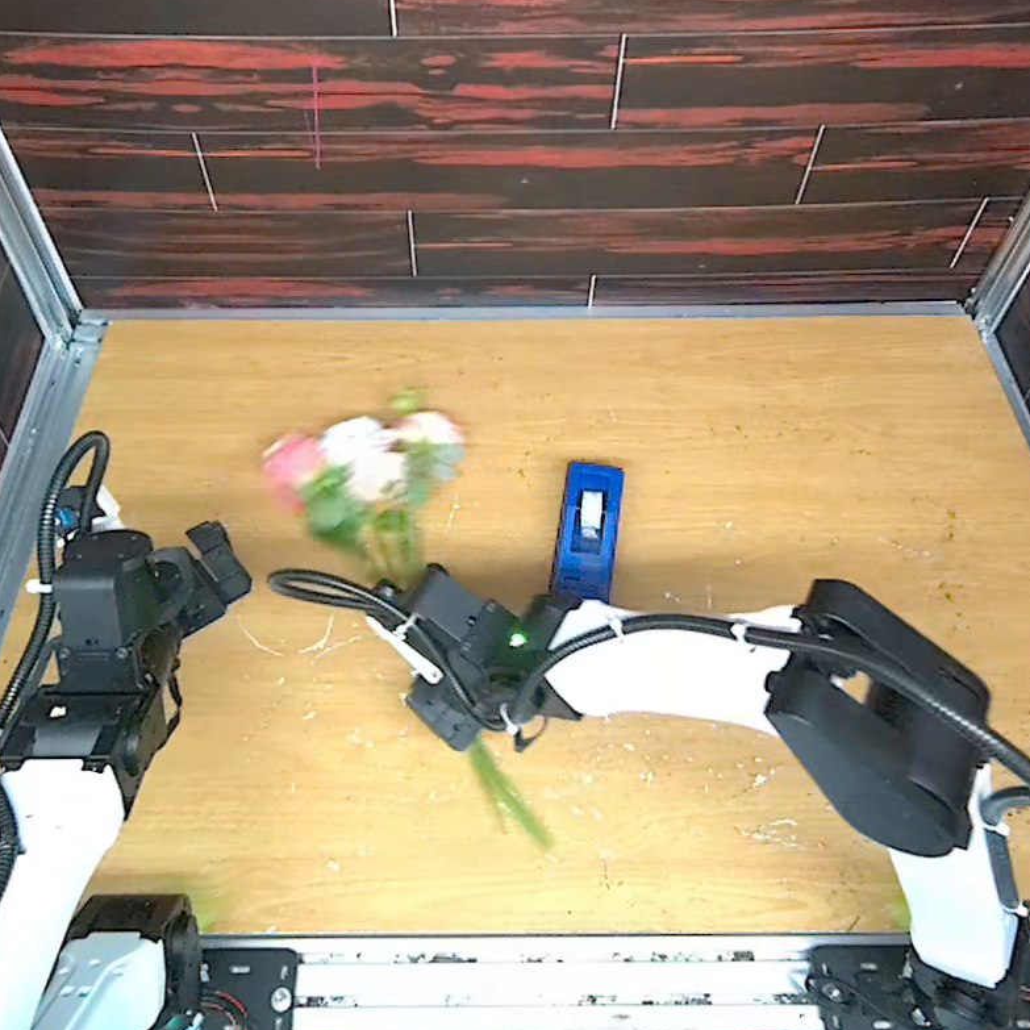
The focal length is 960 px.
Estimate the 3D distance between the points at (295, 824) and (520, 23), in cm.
76.8
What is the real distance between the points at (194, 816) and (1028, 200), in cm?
109.5
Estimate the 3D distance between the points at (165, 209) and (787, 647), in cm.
86.2
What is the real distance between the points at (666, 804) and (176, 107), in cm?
83.5
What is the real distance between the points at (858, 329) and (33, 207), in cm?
101.1
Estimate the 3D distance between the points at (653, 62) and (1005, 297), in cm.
58.0
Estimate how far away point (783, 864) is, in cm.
82.1
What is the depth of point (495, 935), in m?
0.79
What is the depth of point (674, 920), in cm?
79.3
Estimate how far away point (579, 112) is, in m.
1.01
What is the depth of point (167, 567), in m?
0.73
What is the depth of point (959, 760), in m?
0.51
